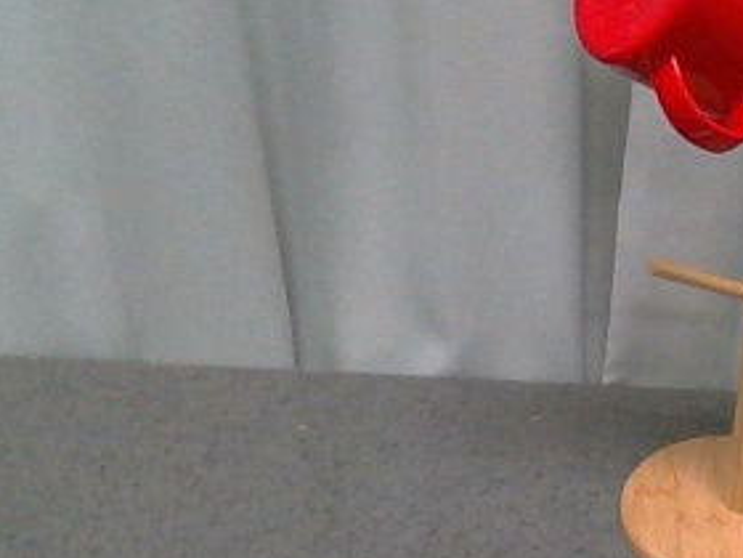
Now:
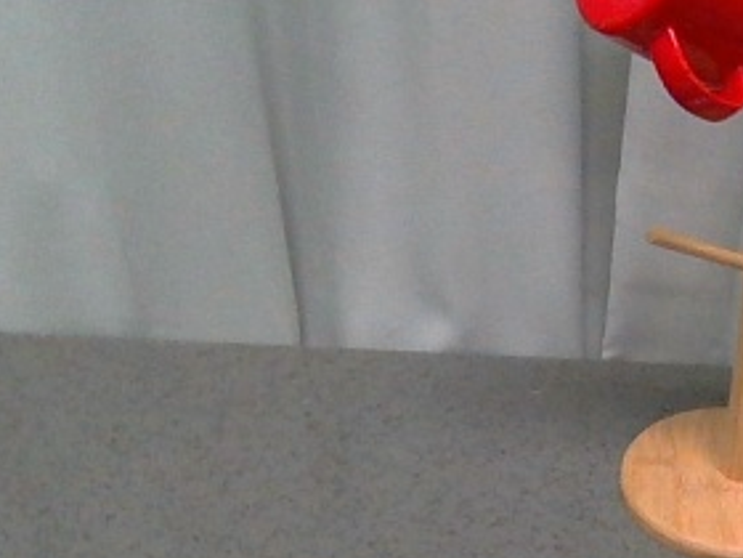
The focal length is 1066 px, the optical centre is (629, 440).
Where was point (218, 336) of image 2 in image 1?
[212, 359]
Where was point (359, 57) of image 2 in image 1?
[356, 78]
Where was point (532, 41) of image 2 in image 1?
[532, 62]
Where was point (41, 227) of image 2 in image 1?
[31, 248]
